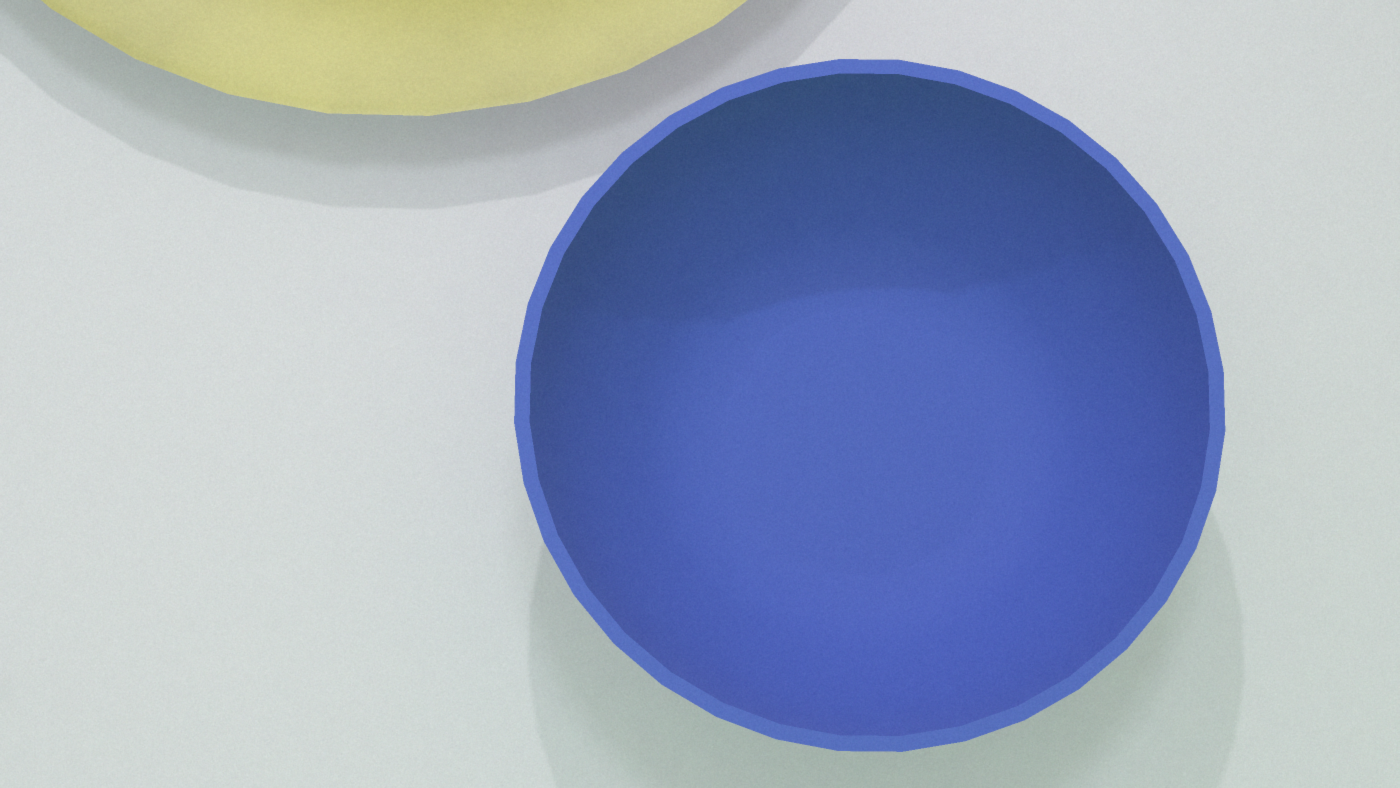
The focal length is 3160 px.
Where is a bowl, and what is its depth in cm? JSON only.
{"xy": [869, 405], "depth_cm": 65.3}
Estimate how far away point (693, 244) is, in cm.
64.7
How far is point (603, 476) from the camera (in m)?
0.633
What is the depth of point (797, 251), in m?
0.656
